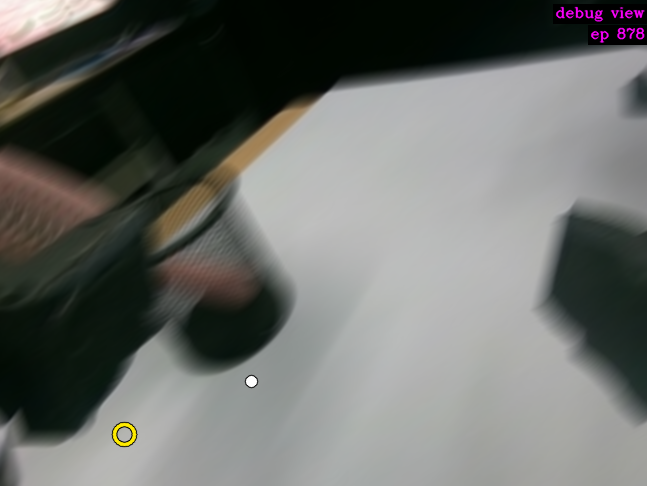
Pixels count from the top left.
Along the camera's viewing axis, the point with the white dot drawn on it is twenty-seven centimetres out.
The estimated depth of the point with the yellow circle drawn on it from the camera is twenty-seven centimetres.
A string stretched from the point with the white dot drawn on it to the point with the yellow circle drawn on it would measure nine centimetres.
